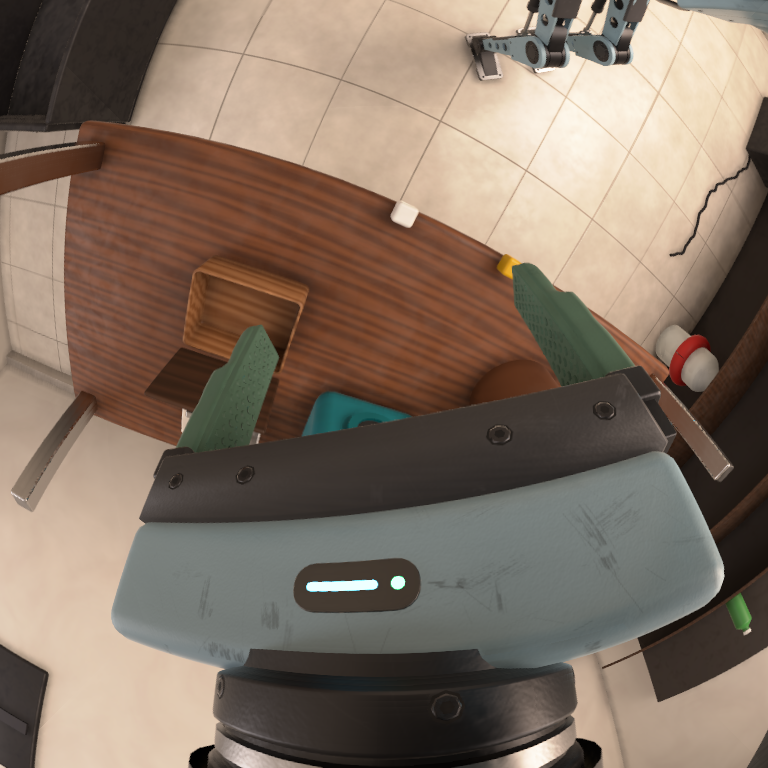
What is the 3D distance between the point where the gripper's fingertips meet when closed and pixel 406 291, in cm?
45.5

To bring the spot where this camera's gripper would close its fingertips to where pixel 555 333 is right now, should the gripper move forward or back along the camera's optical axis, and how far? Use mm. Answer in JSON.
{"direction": "back", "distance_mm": 49}

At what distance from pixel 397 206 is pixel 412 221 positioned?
3.2 cm

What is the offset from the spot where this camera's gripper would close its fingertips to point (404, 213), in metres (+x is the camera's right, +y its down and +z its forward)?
(0.029, -0.218, 0.327)

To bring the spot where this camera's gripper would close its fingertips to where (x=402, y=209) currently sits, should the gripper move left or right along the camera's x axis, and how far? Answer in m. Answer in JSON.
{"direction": "right", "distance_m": 0.026}

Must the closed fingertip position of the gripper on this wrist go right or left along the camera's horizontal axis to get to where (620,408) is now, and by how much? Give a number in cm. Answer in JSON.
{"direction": "right", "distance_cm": 4.2}

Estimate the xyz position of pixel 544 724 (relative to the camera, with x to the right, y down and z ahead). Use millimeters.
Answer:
(19, 41, 25)

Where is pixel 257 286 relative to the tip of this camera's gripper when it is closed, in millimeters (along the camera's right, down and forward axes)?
(-187, -112, 335)

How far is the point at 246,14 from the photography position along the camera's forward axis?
0.68 m

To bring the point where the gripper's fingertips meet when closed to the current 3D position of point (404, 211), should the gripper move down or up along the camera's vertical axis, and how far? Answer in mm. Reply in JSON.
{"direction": "up", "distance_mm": 221}

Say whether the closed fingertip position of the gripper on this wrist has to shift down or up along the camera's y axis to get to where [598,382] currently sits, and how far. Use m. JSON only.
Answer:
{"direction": "down", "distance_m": 0.031}

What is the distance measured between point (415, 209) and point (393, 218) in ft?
0.12

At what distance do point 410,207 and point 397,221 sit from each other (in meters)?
0.03

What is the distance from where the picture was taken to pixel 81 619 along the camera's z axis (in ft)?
2.53

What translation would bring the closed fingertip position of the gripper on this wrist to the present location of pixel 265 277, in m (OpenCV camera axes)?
(-0.188, -0.137, 0.370)

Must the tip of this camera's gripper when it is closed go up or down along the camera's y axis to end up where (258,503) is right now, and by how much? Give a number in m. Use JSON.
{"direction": "down", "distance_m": 0.054}

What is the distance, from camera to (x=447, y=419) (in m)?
0.07

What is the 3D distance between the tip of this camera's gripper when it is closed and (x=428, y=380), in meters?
0.56

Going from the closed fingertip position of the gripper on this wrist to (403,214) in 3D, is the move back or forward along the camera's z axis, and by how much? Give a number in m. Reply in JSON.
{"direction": "forward", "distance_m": 0.328}

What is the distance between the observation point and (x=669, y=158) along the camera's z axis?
1.01 metres
